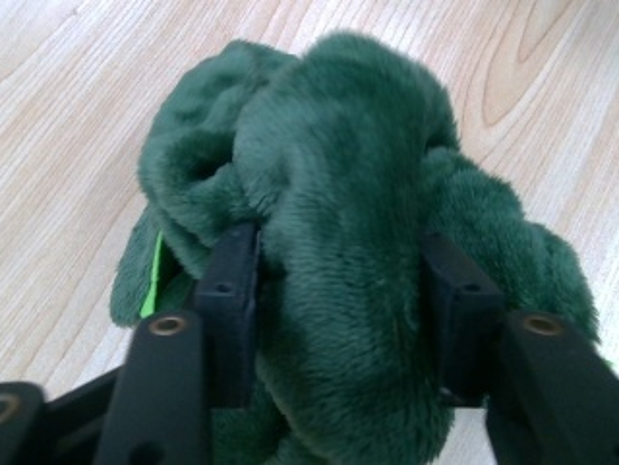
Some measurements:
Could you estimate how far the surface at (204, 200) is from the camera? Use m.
0.100 m.
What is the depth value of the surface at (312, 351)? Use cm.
8.5 cm from the camera.
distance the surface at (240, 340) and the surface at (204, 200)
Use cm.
My estimate is 4.0 cm.
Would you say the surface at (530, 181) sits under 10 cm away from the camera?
No.
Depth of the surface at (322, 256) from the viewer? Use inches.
About 3.4 in from the camera.
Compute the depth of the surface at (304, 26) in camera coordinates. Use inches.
Somewhere near 8.3 in.
